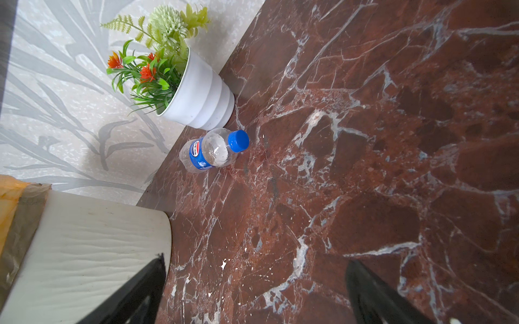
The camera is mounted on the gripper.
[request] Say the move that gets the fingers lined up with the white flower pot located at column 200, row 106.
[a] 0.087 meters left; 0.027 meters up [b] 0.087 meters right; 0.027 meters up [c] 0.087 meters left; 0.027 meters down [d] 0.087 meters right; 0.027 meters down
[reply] a
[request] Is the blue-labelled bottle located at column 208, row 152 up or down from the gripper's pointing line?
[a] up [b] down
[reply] b
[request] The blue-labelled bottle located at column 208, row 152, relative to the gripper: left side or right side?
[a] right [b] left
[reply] b
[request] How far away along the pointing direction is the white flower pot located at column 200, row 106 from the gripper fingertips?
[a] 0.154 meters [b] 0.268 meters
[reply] b
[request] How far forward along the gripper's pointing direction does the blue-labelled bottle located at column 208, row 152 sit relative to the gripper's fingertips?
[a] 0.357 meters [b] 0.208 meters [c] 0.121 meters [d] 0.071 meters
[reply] b
